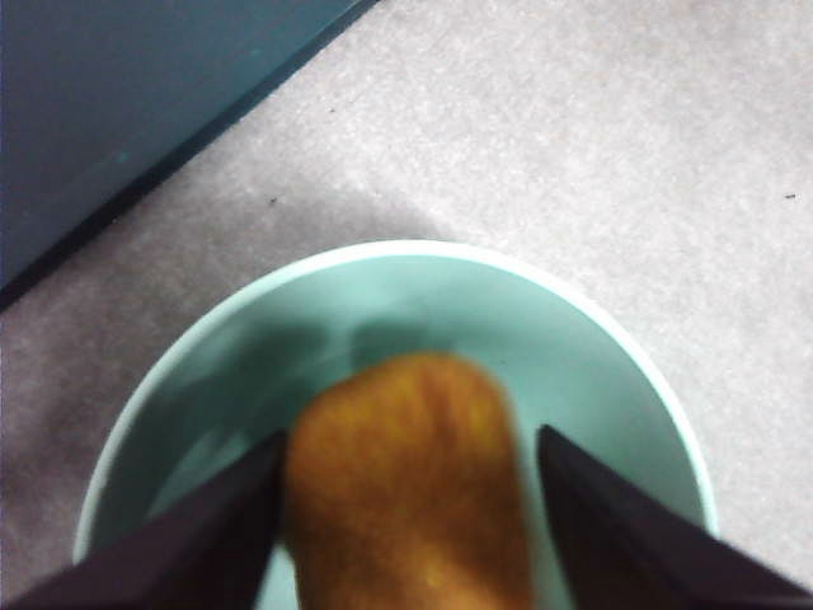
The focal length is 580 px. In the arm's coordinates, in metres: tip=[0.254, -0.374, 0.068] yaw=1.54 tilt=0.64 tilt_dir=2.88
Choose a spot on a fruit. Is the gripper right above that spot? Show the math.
Fruit: pixel (407, 510)
Going straight down, the gripper lands at: (420, 444)
Offset right in the image ≈ -0.006 m
Offset up in the image ≈ -0.012 m
Image right, in the arm's axes = (cos(yaw), sin(yaw)) = (cos(1.54), sin(1.54)) = (0.031, 1.000)
Image up, in the arm's axes = (-sin(yaw), cos(yaw)) = (-1.000, 0.031)
Move = offset right · image right + offset up · image up = -0.006 · (0.031, 1.000) + (-0.012) · (-1.000, 0.031) = (0.012, -0.006) m
New position = tip + move = (0.254, -0.374) + (0.012, -0.006) = (0.266, -0.380) m
Distance to move = √(0.012² + (-0.006)²) = 0.013 m
Lined up (within 0.02 m)? 0.013 < 0.02, so yes
